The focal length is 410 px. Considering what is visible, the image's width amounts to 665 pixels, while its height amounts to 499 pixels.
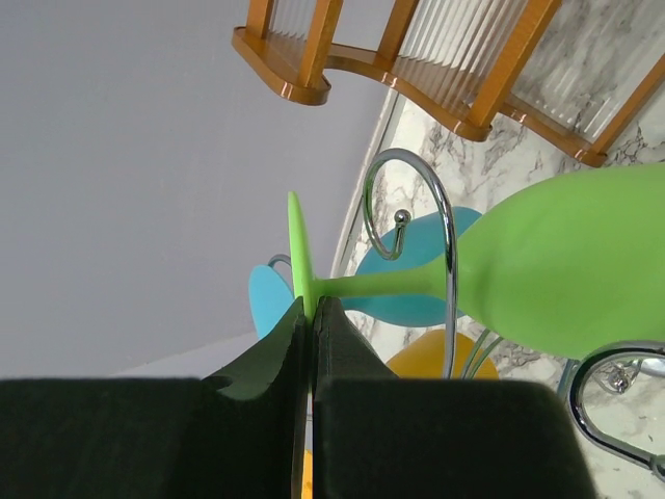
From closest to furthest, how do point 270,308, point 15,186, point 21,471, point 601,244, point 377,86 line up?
point 21,471 < point 601,244 < point 270,308 < point 15,186 < point 377,86

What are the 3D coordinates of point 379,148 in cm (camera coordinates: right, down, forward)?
(6.9, -16.8, 64.3)

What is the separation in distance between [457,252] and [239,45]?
0.767 ft

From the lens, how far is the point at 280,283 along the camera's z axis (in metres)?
0.221

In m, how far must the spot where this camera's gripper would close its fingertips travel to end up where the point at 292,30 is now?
0.248

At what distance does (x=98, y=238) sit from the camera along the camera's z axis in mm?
507

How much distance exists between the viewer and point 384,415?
31mm

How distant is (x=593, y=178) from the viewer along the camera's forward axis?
0.505 feet

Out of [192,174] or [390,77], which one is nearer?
[390,77]

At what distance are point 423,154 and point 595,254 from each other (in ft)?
1.479

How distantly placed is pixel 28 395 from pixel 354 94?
1.996 feet

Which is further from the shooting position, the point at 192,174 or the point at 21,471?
the point at 192,174

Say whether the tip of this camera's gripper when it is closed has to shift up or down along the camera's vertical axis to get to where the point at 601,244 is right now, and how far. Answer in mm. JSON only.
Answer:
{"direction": "up", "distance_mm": 22}

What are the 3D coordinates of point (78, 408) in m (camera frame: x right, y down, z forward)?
(-0.020, 0.012, 0.032)

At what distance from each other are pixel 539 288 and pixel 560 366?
0.370 meters

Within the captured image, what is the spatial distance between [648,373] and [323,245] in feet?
1.680

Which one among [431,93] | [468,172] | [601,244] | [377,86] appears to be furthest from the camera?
[377,86]

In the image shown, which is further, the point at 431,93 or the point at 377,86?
the point at 377,86

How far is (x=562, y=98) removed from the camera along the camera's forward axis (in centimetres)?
40.7

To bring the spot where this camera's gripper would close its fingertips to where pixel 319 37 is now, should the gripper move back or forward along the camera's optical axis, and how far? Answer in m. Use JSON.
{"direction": "forward", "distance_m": 0.090}

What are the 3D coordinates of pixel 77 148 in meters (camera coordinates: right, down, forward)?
(-0.278, -0.115, 0.433)

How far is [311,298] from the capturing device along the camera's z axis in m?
0.137

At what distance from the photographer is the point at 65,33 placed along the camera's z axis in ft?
1.213

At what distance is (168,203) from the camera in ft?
1.745

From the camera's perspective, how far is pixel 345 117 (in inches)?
23.82

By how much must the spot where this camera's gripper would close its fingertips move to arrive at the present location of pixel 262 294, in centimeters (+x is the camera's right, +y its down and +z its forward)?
(-3.7, 0.5, 9.5)

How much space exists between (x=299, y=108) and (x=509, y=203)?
0.445 m
